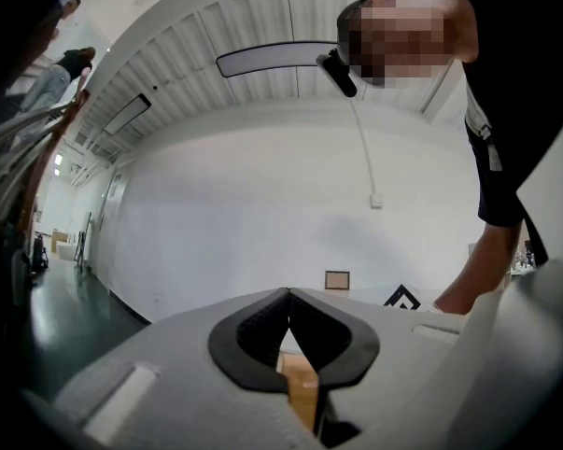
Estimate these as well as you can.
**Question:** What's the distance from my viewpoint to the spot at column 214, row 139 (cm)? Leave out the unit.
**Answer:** 134

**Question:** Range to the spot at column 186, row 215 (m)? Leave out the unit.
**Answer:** 1.16

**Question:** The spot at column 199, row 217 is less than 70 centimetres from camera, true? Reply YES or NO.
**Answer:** NO

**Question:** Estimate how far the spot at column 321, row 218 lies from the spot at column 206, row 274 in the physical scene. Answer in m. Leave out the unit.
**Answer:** 0.97

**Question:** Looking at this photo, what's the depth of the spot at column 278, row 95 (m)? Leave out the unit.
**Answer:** 1.32

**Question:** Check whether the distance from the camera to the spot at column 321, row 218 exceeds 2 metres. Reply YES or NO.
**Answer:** NO

